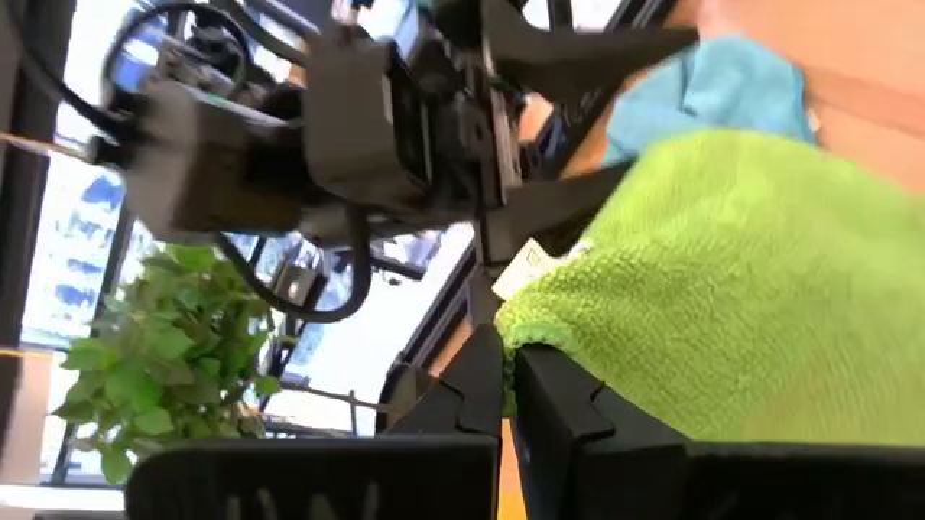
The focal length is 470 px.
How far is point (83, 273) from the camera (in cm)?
306.9
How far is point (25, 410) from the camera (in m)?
3.493
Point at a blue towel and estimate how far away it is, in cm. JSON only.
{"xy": [724, 85], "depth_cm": 41.1}
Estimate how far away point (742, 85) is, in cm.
40.0
